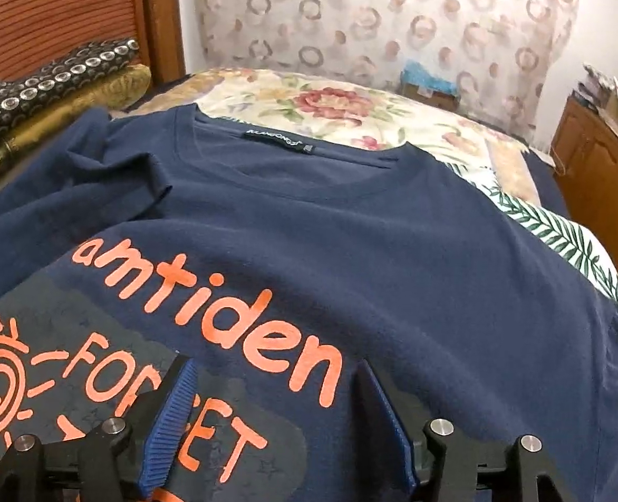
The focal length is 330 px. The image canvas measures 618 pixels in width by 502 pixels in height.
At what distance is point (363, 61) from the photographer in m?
1.671

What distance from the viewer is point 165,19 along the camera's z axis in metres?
1.520

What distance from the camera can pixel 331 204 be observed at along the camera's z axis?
0.625ft

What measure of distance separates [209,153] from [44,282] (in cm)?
15.0

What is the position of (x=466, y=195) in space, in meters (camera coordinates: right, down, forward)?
(0.110, -0.040, 0.207)

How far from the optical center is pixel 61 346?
0.368 ft

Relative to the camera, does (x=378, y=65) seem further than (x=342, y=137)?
Yes

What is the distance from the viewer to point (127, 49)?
0.266m

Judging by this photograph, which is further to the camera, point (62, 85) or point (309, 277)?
point (62, 85)

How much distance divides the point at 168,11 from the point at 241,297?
7.278 feet

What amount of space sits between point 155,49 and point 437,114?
1.128 meters

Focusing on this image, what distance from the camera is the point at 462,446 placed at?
6.4 centimetres

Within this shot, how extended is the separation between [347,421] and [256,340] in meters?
0.048

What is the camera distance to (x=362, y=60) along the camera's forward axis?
166.8 cm

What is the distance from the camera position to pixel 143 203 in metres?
0.161

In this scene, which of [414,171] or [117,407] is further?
[414,171]

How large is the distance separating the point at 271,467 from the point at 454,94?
187.0 centimetres

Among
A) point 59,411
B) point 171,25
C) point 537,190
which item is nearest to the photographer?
point 59,411

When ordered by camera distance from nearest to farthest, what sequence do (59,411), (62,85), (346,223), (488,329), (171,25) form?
(59,411)
(488,329)
(346,223)
(62,85)
(171,25)

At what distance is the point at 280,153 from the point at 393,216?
98 millimetres

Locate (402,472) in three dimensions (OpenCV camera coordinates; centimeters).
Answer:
(2.4, 5.3, 6.4)

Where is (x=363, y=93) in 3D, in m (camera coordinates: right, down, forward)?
(0.220, -0.609, 1.149)

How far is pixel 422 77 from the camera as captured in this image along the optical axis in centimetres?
154.8
